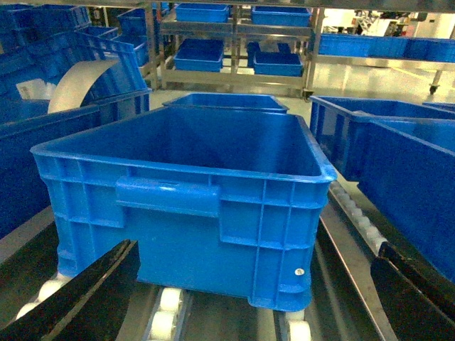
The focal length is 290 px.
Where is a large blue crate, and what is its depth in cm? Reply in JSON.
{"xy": [218, 191], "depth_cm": 27.8}
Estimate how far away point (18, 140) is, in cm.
44.6
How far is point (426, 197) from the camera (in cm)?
44.1
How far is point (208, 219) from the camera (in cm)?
30.3
